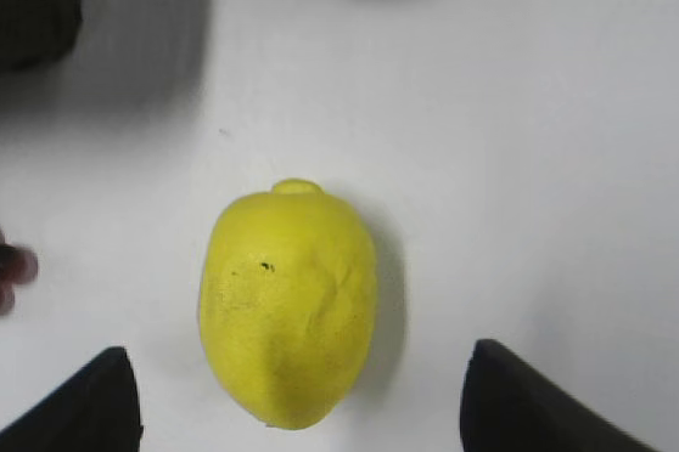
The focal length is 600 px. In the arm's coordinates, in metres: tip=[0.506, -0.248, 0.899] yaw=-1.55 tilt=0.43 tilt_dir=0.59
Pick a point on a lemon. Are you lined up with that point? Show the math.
Lemon: pixel (289, 305)
Going straight down, the gripper lands at: (344, 342)
Gap right in the image ≈ -0.015 m
Gap up in the image ≈ 0.011 m
Image right, in the arm's axes = (cos(yaw), sin(yaw)) = (cos(-1.55), sin(-1.55)) = (0.021, -1.000)
Image up, in the arm's axes = (-sin(yaw), cos(yaw)) = (1.000, 0.021)
Move = gap right × image right + gap up × image up = -0.015 × (0.021, -1.000) + 0.011 × (1.000, 0.021) = (0.011, 0.015) m
New position = tip + move = (0.506, -0.248) + (0.011, 0.015) = (0.517, -0.233) m
Distance to move = √(0.011² + 0.015²) = 0.019 m
Lined up (within 0.02 m)? 0.019 < 0.02, so yes
